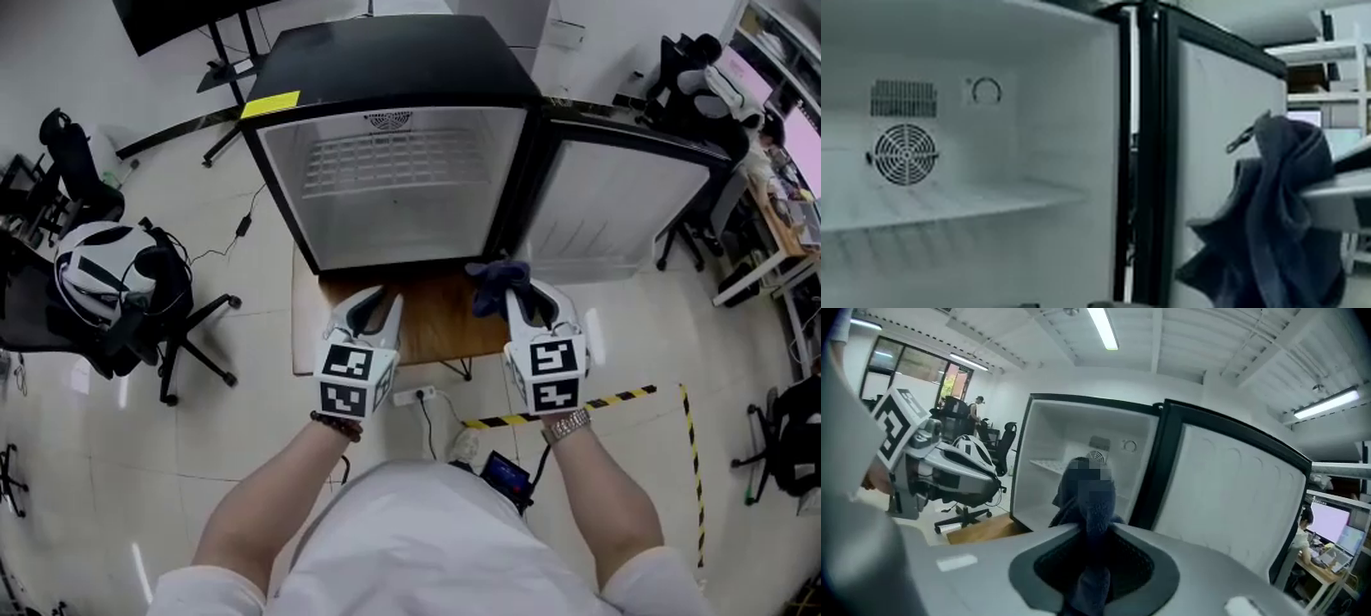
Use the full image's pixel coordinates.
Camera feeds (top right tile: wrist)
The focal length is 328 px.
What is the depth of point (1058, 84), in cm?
43.4
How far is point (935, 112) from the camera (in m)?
0.449
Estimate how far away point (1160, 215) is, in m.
0.334
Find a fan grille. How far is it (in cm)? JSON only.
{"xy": [907, 154], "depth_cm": 41.4}
